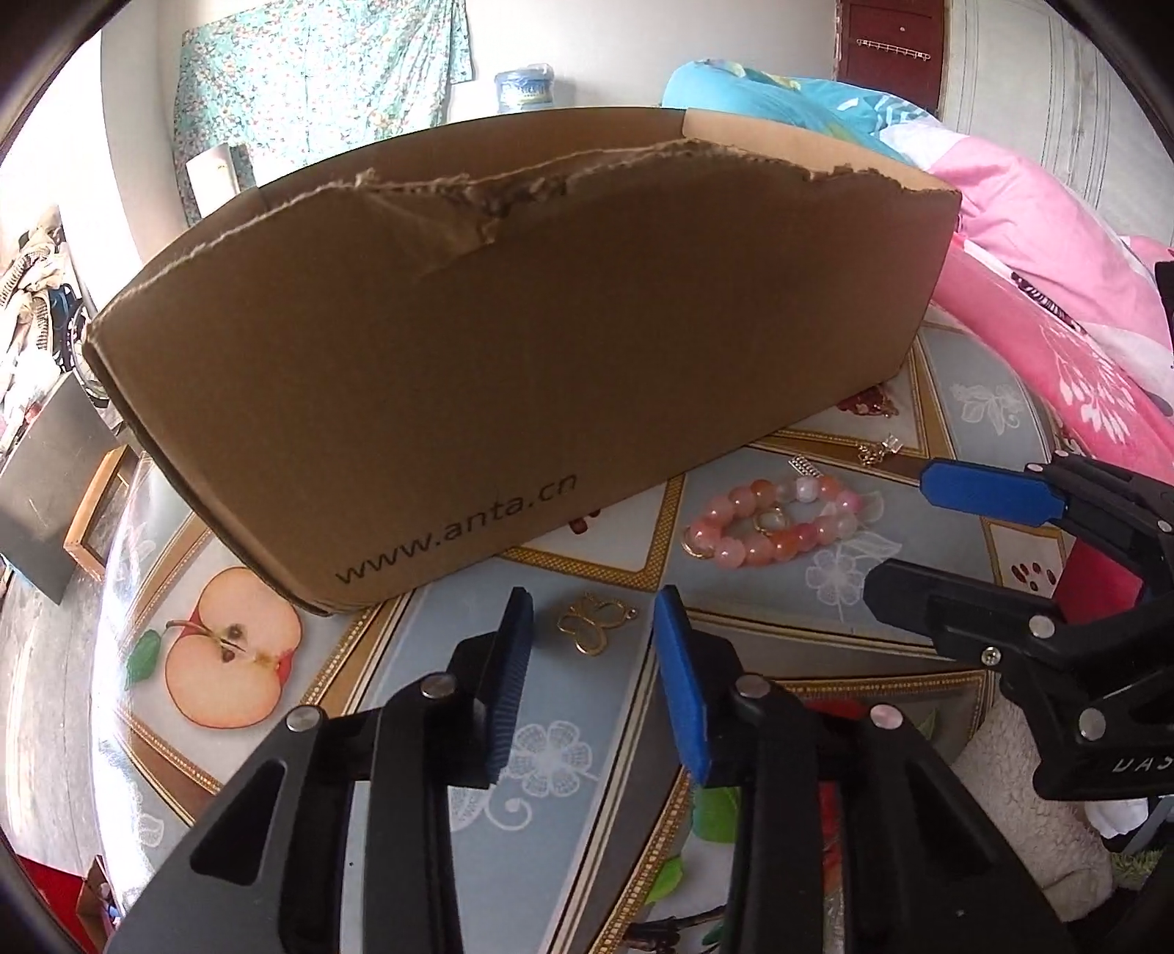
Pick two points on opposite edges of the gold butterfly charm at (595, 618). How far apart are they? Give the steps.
Physical size ≈ 1.7 cm
Endpoints: (574, 641), (614, 599)
Size in the image = sqrt((614 - 574)^2 + (641 - 599)^2) = 58 px
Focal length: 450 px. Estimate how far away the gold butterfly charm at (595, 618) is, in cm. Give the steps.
Depth = focal length * physical size / size in the image = 450 * 1.7 / 58 = 13.2 cm
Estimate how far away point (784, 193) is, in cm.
8.3
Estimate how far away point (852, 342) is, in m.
0.150
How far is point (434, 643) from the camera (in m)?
0.121
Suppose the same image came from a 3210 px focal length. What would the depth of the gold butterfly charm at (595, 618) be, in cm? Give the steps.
Depth = focal length * physical size / size in the image = 3210 * 1.7 / 58 = 94.1 cm
